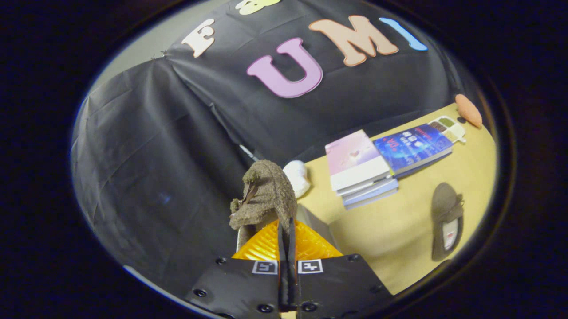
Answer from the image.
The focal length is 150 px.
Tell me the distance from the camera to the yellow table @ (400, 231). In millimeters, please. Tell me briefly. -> About 233 millimeters from the camera.
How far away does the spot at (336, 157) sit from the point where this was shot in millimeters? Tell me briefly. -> Its depth is about 445 millimeters.
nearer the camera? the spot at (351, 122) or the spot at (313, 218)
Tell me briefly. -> Should be the spot at (313, 218).
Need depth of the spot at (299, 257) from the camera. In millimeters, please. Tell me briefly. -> Looks like 76 millimeters.
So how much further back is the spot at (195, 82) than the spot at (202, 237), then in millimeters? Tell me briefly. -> The gap is 84 millimeters.
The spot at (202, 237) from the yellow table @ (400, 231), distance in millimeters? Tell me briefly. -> About 709 millimeters apart.
